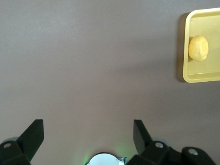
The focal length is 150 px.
- How far is the potato at (198, 47) away from the tray at (204, 76)? Report lengths in meters. Format: JSON
- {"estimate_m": 0.132}
- Estimate the physical length of the potato at (198, 47) from the picture. Report lengths in meters. Format: JSON
- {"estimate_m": 0.090}
- How far does the camera sit from the potato at (198, 47)? Report lengths in meters. Format: JSON
- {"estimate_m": 0.523}
